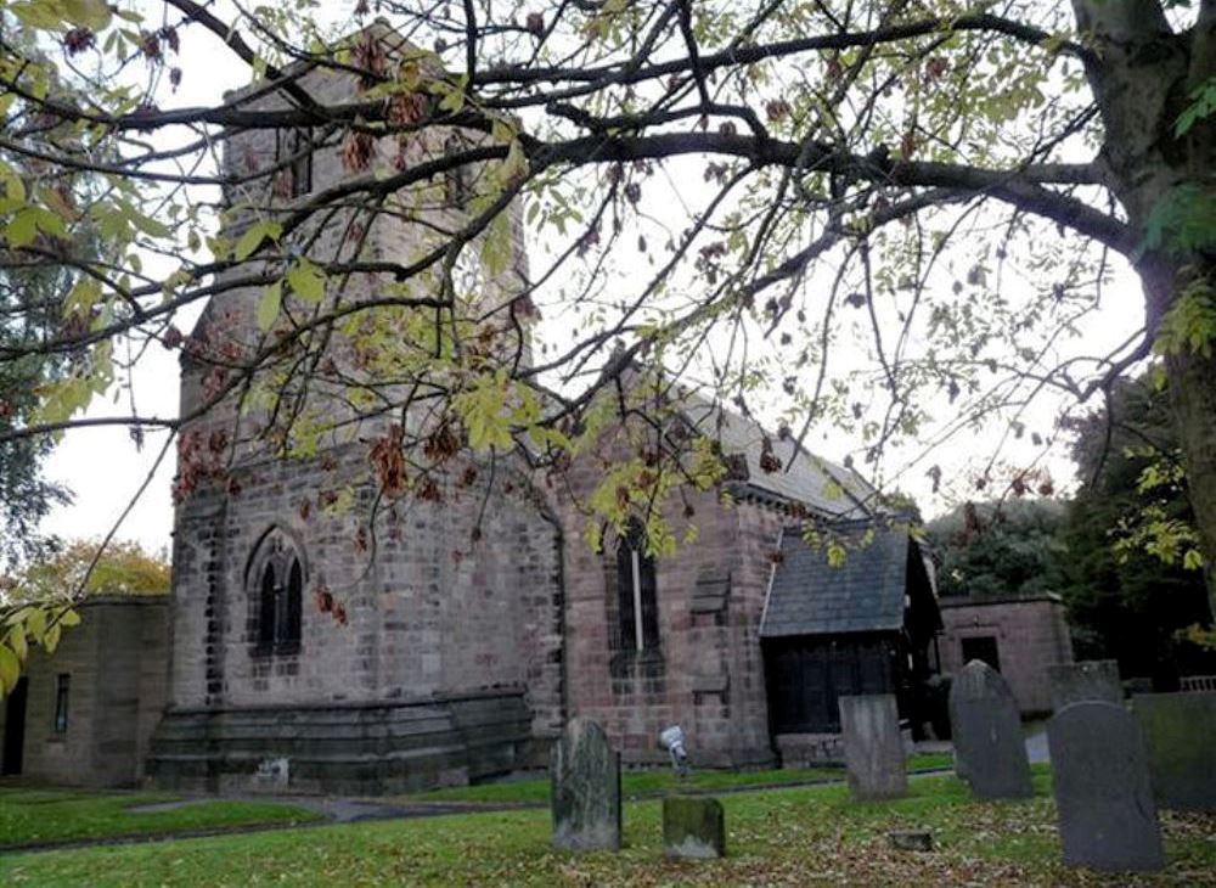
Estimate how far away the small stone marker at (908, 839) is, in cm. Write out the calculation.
Opposite edges: (888, 840), (934, 841)
Real size across the line of sight ≈ 38.5 cm
Size in the image = √((934 - 888)² + (841 - 840)²) = 46 px
Focal length ≈ 1000 px
Depth = focal length · real size / size in the image = 1000 · 38.5 / 46 = 837.0 cm
